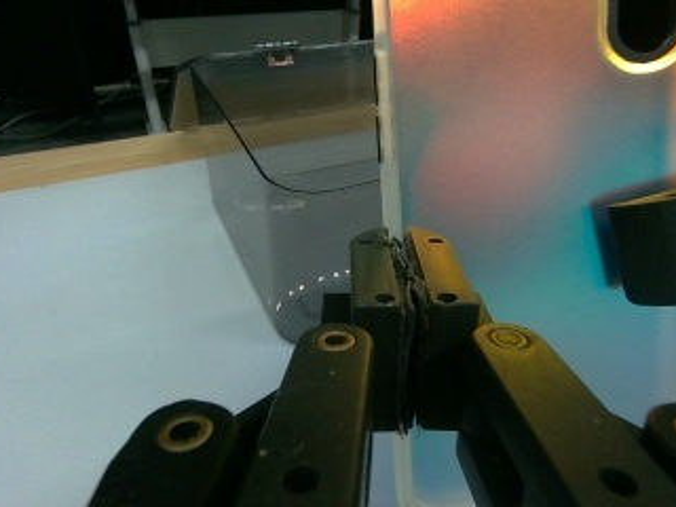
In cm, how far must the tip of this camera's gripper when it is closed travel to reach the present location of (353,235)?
8.9

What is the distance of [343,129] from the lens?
0.401 m

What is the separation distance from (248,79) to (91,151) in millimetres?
193

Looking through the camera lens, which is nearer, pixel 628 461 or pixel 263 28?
pixel 628 461

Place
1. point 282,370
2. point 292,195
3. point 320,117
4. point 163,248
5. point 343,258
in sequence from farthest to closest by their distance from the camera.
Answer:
point 320,117 → point 163,248 → point 282,370 → point 343,258 → point 292,195

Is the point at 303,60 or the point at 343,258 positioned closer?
the point at 343,258

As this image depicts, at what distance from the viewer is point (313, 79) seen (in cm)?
32.9

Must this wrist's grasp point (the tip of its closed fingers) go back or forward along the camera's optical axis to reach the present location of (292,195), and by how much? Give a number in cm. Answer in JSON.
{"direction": "forward", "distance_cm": 6.7}

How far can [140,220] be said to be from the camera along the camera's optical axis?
31.9 centimetres

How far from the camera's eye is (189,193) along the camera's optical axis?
34.6 cm

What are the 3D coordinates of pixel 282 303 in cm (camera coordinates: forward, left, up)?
(23.0, 2.8, -2.5)

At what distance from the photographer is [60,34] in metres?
1.406

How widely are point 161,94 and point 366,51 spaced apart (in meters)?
1.500

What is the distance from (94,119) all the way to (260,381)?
1717mm

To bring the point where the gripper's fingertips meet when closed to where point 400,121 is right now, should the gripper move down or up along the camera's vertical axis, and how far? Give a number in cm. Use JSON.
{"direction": "up", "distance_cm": 3.6}

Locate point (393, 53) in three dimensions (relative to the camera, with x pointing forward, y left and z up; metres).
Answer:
(0.098, -0.012, 0.043)

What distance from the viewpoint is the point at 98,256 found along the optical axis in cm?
29.1

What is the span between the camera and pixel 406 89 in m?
0.099

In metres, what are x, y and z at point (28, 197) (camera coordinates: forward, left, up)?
(0.333, 0.221, 0.040)

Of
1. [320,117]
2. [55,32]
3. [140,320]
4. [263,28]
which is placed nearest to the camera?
[140,320]

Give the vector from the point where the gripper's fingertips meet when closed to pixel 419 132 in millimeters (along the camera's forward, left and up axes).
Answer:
(-13, -5, 34)

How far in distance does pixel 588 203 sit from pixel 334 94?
0.899 feet

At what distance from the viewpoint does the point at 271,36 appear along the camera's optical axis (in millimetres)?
1654

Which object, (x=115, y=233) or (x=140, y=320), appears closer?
(x=140, y=320)

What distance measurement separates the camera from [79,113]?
1.575 m

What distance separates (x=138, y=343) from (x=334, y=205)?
0.135 m
